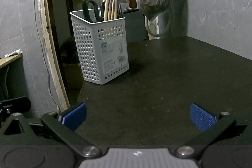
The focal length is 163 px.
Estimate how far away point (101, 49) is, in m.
0.343
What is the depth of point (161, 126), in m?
0.213
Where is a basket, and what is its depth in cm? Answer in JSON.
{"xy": [101, 52], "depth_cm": 34.5}
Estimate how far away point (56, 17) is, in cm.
190.3
